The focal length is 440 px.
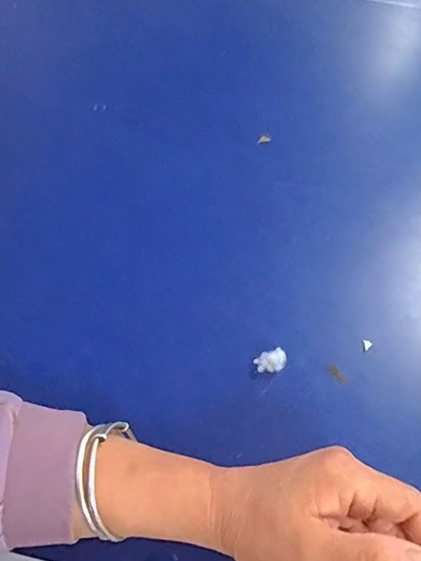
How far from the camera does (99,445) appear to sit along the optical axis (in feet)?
0.891

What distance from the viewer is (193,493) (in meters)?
0.259

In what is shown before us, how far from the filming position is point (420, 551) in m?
0.213

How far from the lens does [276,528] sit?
9.11 inches

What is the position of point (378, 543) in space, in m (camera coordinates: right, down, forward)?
(0.081, 0.126, 0.212)

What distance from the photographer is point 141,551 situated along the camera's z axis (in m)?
0.293

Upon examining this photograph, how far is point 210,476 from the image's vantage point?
26.8 centimetres

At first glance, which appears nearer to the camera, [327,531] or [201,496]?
[327,531]

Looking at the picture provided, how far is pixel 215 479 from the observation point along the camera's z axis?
0.267m

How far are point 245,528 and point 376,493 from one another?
7.4 centimetres

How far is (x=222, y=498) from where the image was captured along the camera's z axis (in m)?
0.257

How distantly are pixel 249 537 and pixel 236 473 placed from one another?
39mm

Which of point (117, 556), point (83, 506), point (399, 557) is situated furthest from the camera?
point (117, 556)

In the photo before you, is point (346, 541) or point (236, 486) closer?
point (346, 541)

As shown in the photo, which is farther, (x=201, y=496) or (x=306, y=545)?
(x=201, y=496)

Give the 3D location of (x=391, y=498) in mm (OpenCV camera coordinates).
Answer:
(97, 117, 238)

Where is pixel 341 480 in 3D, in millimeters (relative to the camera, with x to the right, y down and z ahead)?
(72, 109, 241)

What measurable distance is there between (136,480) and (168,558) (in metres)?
0.074

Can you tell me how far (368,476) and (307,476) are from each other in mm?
33

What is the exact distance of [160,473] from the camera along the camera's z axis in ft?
0.866

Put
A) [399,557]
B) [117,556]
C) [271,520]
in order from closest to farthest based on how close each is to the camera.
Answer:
[399,557] → [271,520] → [117,556]
